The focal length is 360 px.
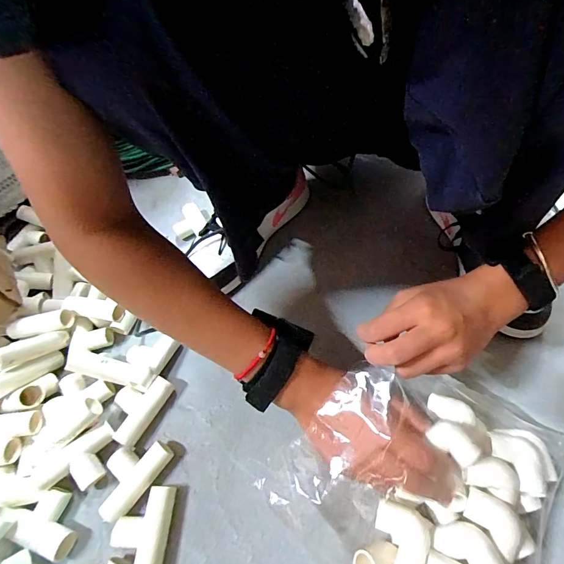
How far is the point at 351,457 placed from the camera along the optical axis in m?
0.293

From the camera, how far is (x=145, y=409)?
419 millimetres

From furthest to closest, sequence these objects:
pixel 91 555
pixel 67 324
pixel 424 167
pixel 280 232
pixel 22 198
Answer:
pixel 22 198 > pixel 280 232 > pixel 67 324 > pixel 91 555 > pixel 424 167

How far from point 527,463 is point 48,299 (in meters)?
0.588

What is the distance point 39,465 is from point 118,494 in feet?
0.273

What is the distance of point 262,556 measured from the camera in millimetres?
351

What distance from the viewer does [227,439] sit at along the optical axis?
1.335 ft

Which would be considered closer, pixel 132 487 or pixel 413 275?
pixel 132 487

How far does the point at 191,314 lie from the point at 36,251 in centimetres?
40.2

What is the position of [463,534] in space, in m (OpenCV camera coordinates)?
(0.149, 0.204, 0.297)

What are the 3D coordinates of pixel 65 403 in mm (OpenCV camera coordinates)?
(-235, 131, 433)

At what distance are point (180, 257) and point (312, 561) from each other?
29.5cm

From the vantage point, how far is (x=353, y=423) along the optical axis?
0.984 feet

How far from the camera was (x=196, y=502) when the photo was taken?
385 millimetres

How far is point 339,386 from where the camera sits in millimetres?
313

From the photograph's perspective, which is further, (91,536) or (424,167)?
(91,536)

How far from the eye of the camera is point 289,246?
1.765ft

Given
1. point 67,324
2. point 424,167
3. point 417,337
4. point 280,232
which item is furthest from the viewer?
point 280,232

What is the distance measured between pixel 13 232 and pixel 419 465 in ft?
2.199

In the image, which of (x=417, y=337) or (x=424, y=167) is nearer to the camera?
(x=424, y=167)

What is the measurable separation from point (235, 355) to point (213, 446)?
0.146 meters

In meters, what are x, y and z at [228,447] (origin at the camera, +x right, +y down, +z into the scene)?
(-0.054, 0.173, 0.404)

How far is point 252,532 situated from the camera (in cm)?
36.2
